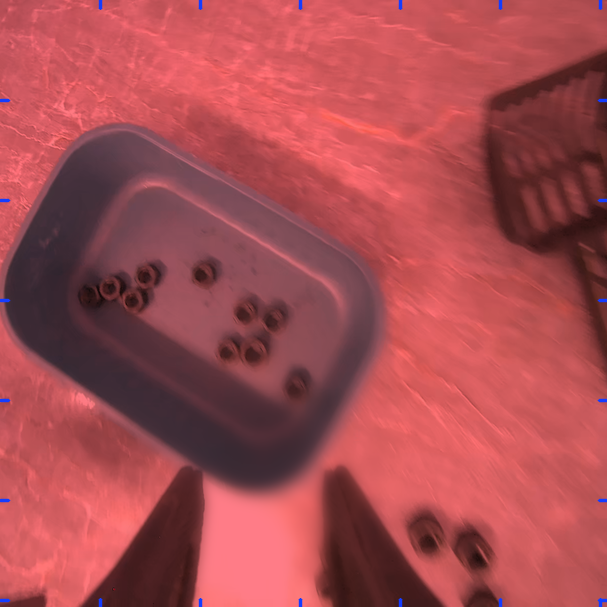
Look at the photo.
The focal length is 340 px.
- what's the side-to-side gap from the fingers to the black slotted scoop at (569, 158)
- 213 mm right to line up with the black slotted scoop at (569, 158).
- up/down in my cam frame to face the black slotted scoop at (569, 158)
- Camera frame says up.
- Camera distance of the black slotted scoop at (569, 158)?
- The black slotted scoop at (569, 158) sits about 234 mm away.
